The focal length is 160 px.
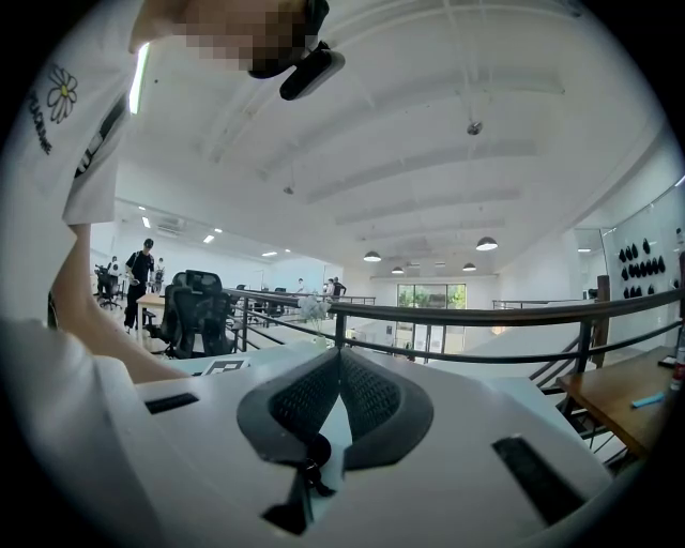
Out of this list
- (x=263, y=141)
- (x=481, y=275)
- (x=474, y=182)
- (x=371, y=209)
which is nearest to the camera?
(x=263, y=141)

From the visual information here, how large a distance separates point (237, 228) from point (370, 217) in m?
3.714

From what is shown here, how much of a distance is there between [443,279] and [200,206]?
26.718ft

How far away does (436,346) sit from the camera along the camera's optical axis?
6.702 meters

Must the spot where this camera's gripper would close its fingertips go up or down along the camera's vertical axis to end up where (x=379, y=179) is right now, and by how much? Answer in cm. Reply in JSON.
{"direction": "up", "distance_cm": 207.6}

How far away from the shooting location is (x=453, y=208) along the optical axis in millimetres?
3784

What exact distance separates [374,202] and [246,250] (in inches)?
179.16

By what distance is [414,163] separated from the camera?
2758mm

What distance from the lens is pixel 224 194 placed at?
287.5cm

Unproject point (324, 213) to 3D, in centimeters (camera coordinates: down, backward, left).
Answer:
(-189.6, -517.7, 58.5)

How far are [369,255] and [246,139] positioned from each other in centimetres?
403.5

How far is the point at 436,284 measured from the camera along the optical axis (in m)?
6.204

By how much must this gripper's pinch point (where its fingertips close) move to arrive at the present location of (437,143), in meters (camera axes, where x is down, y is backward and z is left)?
(-2.303, -2.074, -1.690)

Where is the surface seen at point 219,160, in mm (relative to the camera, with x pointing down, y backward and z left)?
(-2211, -2380, 2447)

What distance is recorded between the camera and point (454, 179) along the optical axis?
9.540ft

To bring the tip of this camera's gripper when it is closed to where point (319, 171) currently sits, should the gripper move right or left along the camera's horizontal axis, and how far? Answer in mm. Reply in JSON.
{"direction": "left", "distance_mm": 507}

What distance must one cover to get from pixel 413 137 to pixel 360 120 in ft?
3.204

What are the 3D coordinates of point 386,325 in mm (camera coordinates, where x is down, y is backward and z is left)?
(2721, -7530, -2180)

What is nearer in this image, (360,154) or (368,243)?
(360,154)

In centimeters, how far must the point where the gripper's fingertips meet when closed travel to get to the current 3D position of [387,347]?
88.8

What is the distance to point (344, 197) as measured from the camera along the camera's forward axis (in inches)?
165.29

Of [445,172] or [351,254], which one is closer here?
[445,172]

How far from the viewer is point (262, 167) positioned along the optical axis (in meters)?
2.990

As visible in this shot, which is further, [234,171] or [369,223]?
[369,223]

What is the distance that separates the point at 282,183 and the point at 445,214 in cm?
460.9

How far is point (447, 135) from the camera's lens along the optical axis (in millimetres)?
1943

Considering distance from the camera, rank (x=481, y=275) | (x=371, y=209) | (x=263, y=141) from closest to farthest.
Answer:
(x=263, y=141) < (x=371, y=209) < (x=481, y=275)
